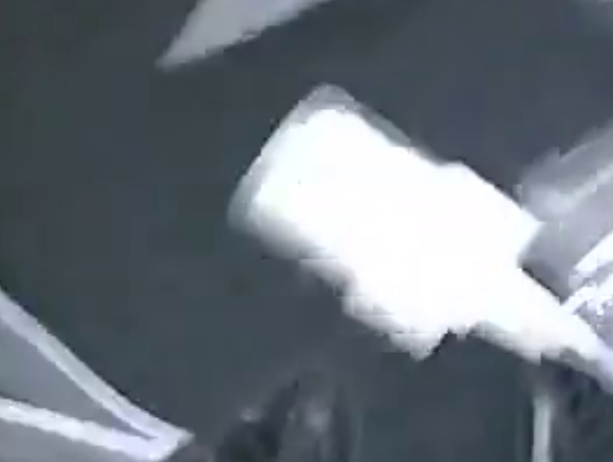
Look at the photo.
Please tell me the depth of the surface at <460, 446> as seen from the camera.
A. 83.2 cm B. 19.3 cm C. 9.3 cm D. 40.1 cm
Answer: B. 19.3 cm
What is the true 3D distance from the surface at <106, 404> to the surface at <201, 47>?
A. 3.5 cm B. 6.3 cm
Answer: B. 6.3 cm
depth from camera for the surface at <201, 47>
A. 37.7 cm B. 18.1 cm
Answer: B. 18.1 cm
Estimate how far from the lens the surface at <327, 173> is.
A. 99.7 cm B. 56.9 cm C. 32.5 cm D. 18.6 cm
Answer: D. 18.6 cm
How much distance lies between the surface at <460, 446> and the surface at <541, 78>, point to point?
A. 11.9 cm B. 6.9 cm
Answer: B. 6.9 cm
